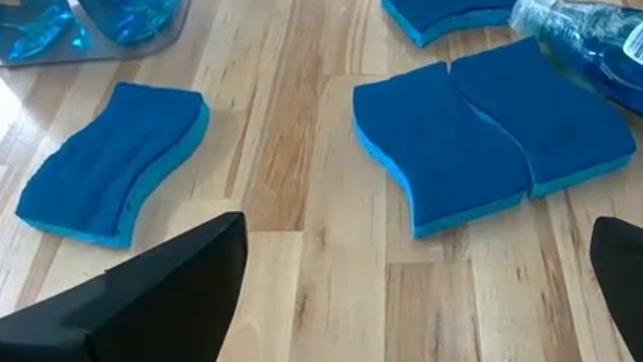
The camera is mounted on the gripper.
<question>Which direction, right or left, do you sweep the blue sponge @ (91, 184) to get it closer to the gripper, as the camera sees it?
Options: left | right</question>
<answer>right</answer>
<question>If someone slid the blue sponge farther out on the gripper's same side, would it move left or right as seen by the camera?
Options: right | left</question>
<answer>left</answer>
